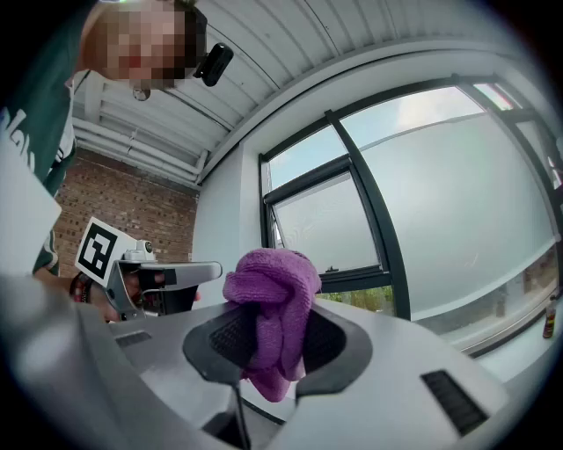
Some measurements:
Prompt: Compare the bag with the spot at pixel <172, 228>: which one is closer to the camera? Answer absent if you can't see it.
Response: absent

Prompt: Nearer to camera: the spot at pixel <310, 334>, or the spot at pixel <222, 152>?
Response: The spot at pixel <310, 334>

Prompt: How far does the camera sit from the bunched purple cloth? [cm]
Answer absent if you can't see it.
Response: 8.1 centimetres

